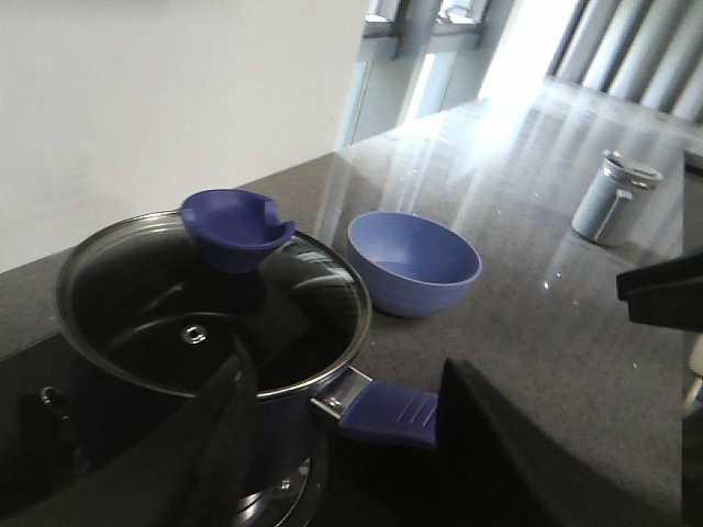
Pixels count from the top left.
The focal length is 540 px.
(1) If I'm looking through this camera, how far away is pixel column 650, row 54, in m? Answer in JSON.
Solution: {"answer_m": 2.248}
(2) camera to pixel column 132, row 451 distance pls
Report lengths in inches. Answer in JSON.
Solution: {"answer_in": 3.0}
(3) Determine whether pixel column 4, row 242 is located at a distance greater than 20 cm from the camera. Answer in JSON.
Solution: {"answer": true}
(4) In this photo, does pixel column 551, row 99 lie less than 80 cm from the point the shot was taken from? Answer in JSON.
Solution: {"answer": false}
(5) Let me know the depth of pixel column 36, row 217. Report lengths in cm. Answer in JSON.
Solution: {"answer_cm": 49.2}
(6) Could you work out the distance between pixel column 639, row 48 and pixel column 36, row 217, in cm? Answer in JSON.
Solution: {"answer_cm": 242.8}
